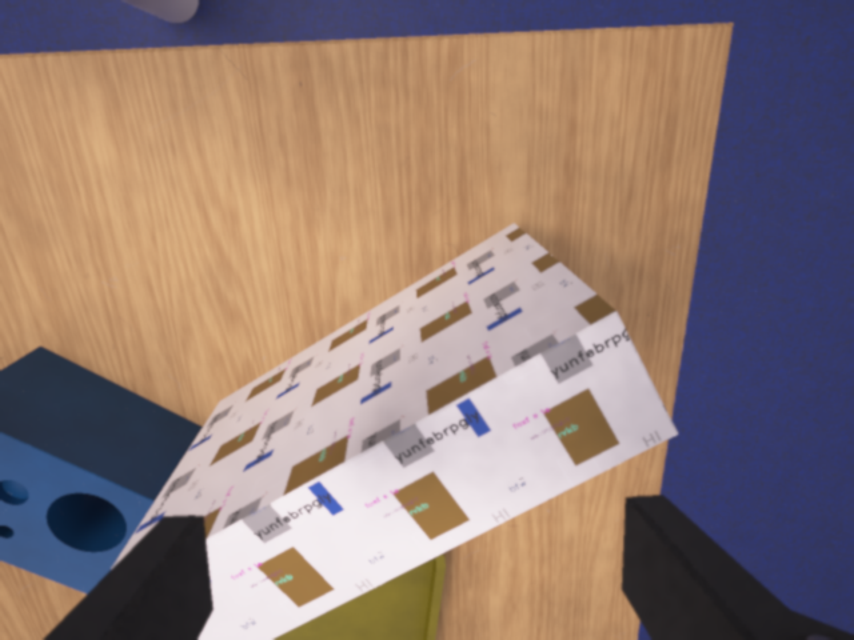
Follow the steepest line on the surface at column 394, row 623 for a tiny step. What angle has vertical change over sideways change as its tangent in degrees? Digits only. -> 0
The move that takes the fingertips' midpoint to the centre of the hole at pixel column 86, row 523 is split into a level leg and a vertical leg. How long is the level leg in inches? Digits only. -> 8.6
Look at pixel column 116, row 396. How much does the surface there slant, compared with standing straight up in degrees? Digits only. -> 0
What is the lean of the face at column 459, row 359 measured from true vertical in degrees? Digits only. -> 0
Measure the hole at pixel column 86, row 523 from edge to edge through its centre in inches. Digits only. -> 1.7
